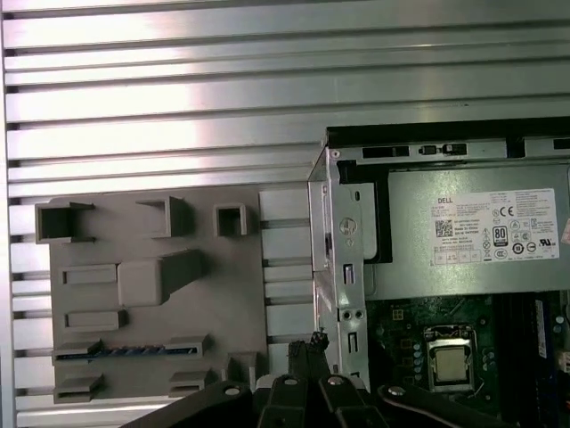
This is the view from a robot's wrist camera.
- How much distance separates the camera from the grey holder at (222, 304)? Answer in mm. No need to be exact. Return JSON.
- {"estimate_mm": 359}
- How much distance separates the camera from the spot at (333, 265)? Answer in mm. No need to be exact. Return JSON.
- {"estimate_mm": 198}
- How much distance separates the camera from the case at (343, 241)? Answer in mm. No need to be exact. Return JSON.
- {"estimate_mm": 197}
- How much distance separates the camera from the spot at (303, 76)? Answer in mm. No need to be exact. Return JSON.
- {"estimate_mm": 373}
